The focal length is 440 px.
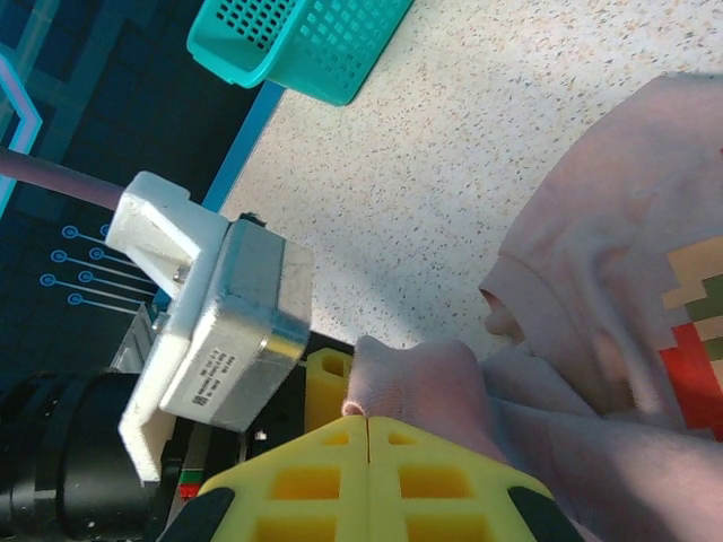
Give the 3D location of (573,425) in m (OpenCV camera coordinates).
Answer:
(0.085, 0.060, 0.177)

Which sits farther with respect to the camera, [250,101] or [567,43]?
[250,101]

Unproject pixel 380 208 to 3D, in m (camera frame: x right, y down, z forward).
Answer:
(0.014, -0.056, 0.366)

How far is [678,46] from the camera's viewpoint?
0.784 feet

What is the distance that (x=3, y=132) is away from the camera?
48.9 cm

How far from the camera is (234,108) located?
0.614 metres

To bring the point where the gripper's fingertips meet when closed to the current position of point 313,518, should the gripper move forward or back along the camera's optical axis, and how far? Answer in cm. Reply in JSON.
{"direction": "back", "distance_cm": 3.4}

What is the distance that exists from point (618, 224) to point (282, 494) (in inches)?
7.45

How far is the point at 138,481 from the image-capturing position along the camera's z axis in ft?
0.454

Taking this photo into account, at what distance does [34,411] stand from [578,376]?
204 mm

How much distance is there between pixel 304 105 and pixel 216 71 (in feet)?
0.352

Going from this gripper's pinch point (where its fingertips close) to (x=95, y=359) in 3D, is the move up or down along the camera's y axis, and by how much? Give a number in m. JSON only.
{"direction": "down", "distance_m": 0.092}

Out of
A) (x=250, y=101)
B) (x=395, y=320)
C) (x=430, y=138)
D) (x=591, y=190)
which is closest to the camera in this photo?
(x=591, y=190)

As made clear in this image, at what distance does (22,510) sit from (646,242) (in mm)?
236

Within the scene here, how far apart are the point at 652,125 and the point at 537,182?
2.89 inches

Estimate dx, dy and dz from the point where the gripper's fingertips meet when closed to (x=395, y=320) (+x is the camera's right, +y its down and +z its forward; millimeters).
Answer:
(22, -2, 227)

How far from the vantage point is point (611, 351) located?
16.6 cm

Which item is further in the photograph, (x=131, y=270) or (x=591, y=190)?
(x=131, y=270)

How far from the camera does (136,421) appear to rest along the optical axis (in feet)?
0.392

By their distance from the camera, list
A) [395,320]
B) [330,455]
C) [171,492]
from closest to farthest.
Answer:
[330,455], [171,492], [395,320]

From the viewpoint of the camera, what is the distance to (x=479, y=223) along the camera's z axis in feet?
0.969

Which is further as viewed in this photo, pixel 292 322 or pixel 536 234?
pixel 536 234

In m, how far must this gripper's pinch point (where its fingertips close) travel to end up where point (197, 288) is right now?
0.051

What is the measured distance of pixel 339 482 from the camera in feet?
0.225

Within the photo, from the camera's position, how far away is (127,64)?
0.523m

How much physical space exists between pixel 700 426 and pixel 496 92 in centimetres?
25.0

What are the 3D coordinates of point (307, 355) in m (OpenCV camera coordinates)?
(-0.022, 0.032, 0.176)
